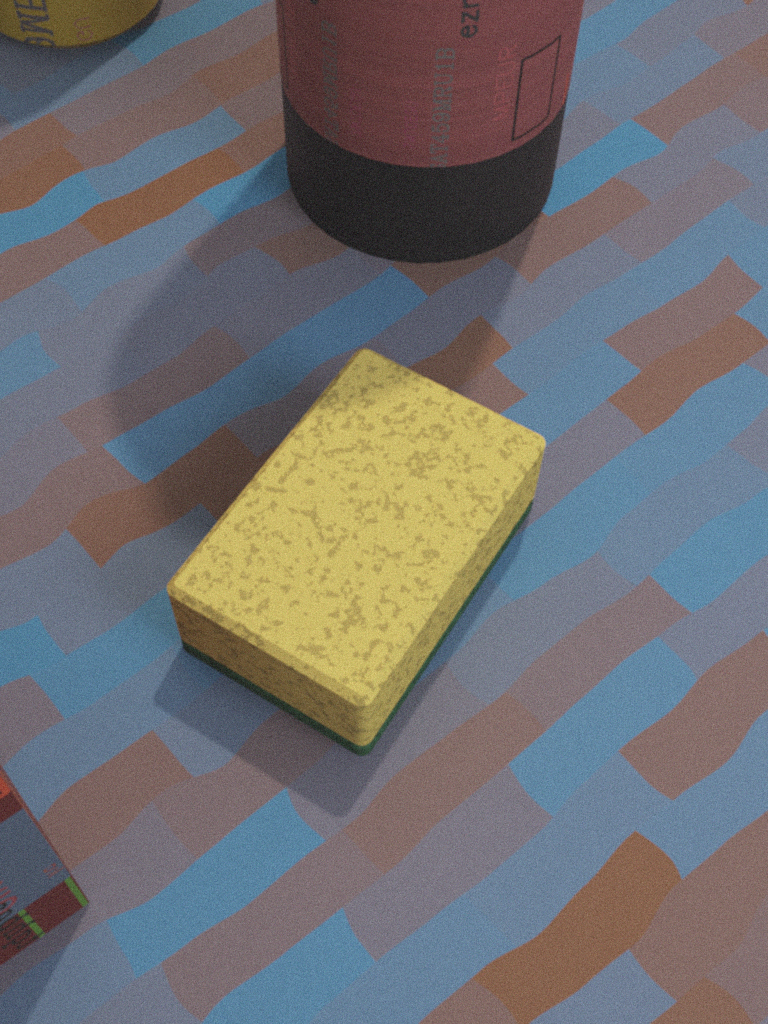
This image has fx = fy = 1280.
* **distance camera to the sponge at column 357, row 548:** 30.5 centimetres
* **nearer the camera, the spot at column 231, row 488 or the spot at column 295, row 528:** the spot at column 295, row 528
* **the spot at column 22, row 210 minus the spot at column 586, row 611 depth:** 7.2 centimetres
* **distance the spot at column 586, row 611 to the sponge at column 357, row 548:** 6.9 centimetres
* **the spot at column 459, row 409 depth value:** 32.7 centimetres
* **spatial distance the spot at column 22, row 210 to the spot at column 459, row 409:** 17.2 centimetres
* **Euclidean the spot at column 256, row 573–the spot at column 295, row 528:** 1.5 centimetres
